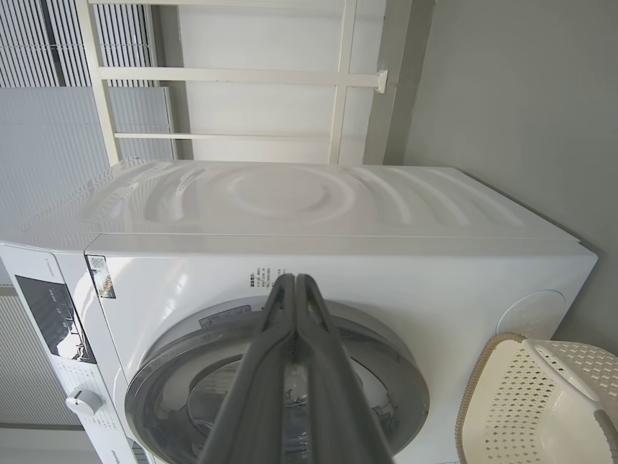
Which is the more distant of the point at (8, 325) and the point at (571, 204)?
the point at (8, 325)

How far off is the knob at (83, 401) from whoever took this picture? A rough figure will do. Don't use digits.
forty-three centimetres

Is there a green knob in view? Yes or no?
no

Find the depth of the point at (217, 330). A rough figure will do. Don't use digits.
thirty-six centimetres

